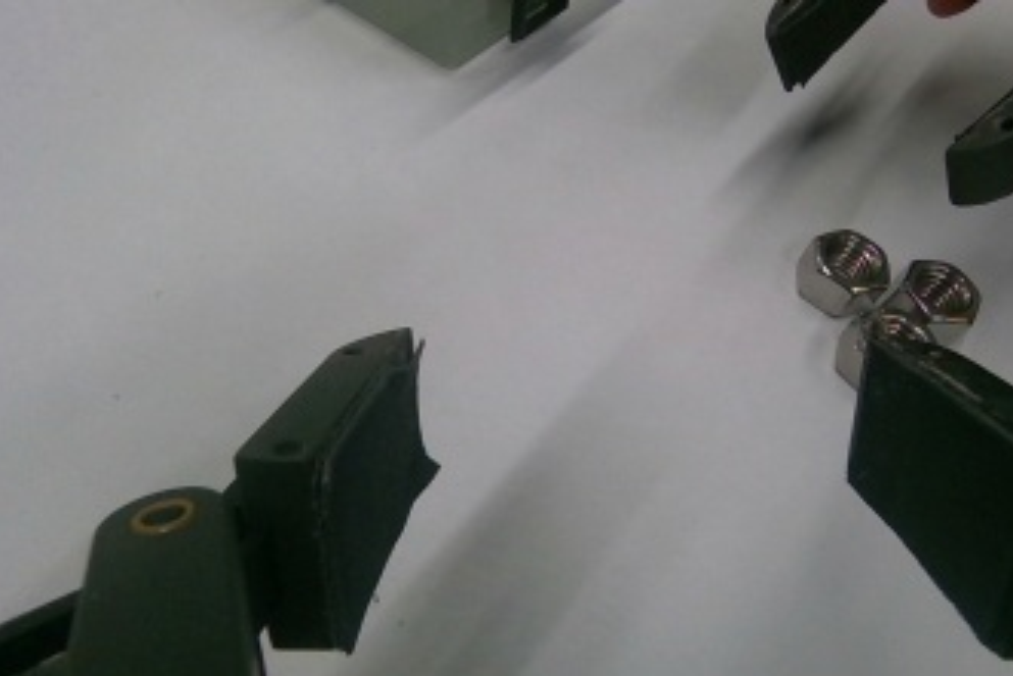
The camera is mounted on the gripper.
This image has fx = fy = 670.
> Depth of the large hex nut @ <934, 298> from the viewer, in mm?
It's 174 mm away.
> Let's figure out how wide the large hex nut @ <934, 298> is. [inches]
The large hex nut @ <934, 298>: about 0.8 in.
